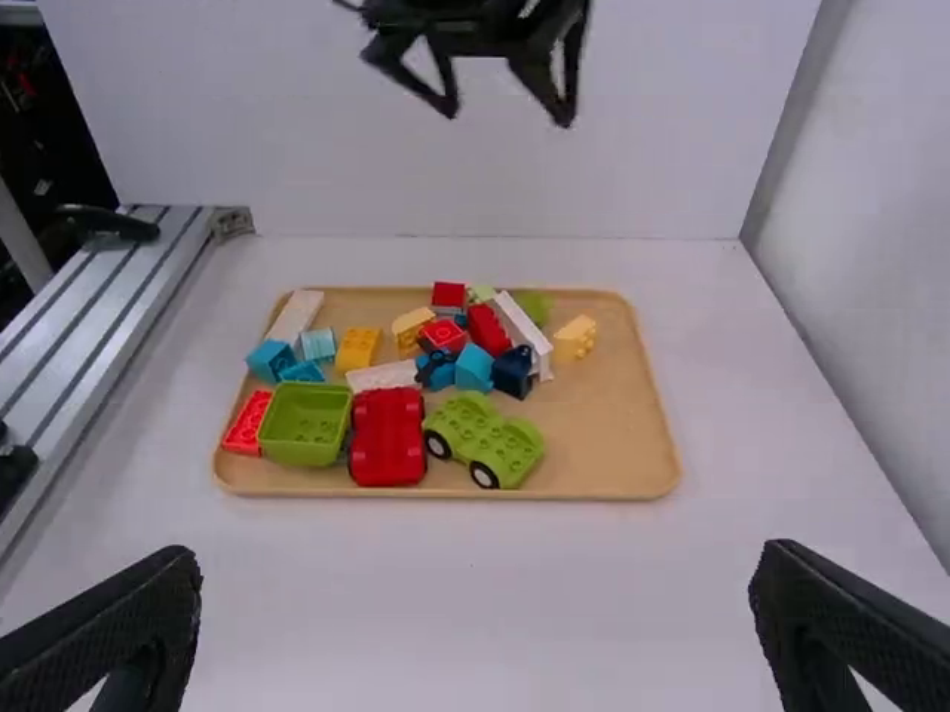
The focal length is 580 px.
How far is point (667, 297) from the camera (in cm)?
66.1
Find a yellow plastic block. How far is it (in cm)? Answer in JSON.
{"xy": [358, 347], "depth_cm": 55.5}
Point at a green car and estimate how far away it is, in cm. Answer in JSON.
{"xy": [499, 448], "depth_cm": 46.5}
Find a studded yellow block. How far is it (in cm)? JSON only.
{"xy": [407, 325], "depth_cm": 56.1}
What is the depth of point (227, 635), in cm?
37.8
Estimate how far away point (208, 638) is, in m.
0.38
